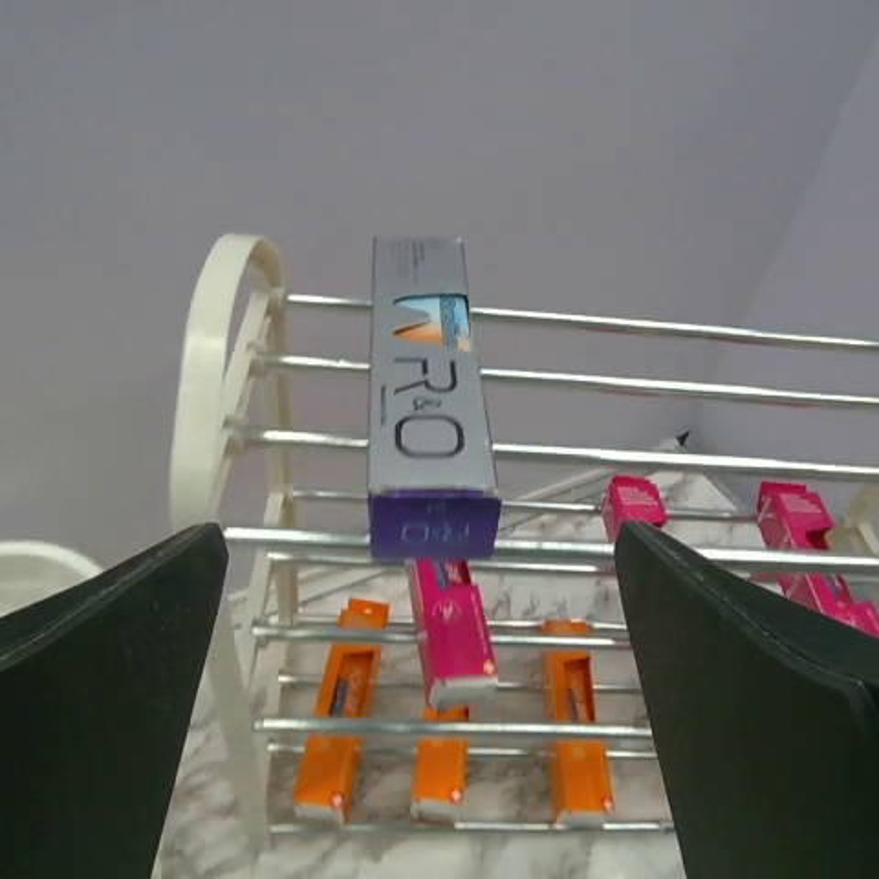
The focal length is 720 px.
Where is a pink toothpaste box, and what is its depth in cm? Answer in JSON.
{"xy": [458, 660], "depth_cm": 39.1}
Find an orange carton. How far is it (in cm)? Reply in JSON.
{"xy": [326, 773], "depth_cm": 49.7}
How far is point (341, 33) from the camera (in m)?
0.40
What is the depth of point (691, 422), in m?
0.92
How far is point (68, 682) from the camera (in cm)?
8.9
